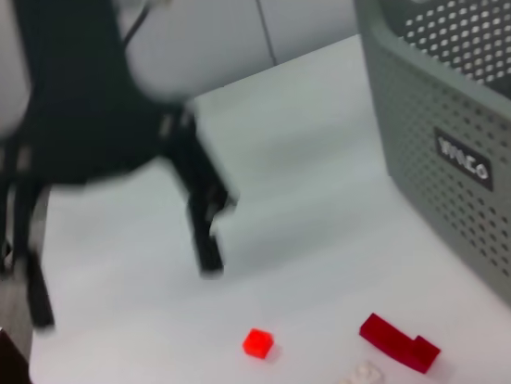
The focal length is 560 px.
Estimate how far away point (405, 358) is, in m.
0.35
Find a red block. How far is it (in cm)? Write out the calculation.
Position in the image: (257, 344)
Opposite edges: (245, 339), (271, 347)
Size in pixels = sqrt((271 - 245)**2 + (347 - 339)**2) = 27 px
Actual size ~ 1.9 cm
Depth = focal length * actual size / size in pixels = 560 * 1.9 / 27 = 39.4 cm
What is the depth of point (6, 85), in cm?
73.9
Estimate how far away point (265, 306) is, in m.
0.43
